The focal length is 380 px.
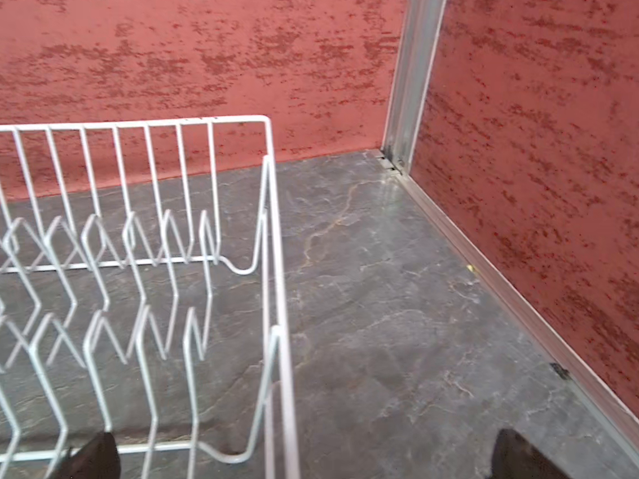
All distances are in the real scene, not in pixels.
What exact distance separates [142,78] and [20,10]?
0.112 meters

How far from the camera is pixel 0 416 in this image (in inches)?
9.28

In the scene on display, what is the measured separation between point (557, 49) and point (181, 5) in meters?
0.350

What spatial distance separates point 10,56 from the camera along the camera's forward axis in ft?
1.146

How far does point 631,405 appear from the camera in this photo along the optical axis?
1.068ft

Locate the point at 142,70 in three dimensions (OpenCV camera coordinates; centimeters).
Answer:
(-19.1, -17.0, 39.8)

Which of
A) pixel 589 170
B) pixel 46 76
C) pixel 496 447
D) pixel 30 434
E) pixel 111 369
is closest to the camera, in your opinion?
pixel 496 447

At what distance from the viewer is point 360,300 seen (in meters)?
0.331

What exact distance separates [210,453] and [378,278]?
0.192 meters

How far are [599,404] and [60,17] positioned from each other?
551mm

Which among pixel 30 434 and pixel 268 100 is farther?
pixel 268 100

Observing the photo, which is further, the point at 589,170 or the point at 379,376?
the point at 589,170

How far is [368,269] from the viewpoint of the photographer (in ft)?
1.173

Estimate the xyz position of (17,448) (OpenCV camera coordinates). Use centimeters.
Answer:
(-18.6, 12.1, 22.3)

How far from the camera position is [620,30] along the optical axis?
11.26 inches

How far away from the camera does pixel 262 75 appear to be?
0.449 meters

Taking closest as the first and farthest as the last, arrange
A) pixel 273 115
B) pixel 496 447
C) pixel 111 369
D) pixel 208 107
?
1. pixel 496 447
2. pixel 111 369
3. pixel 208 107
4. pixel 273 115

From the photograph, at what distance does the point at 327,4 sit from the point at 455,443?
16.52 inches

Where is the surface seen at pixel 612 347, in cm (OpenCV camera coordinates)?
(24.3, 8.5, 33.3)

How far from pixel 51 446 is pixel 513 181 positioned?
1.441 ft

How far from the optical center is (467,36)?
1.394ft

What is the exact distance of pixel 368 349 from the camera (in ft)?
0.969

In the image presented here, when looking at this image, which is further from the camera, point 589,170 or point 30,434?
point 589,170
